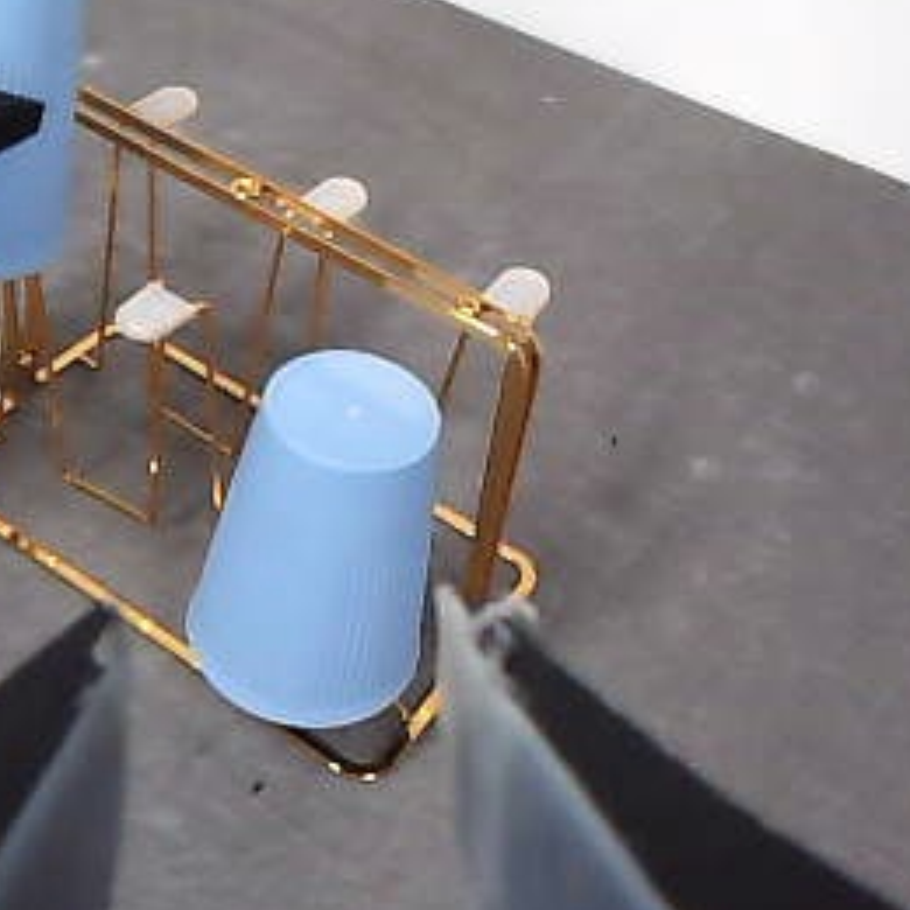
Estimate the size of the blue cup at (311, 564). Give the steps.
Physical size ≈ 12.7 cm
Edges: (293, 722), (337, 350)
Size in pixels = √((337 - 293)² + (722 - 350)²) = 375 px
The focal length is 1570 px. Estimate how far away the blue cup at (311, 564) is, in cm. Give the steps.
Distance from the camera = focal length × physical size / size in pixels = 1570 × 12.7 / 375 = 53.2 cm
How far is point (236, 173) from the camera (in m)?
0.517
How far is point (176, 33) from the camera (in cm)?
89.2
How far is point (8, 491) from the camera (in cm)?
63.7
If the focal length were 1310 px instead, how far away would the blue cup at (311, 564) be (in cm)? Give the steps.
Distance from the camera = focal length × physical size / size in pixels = 1310 × 12.7 / 375 = 44.4 cm
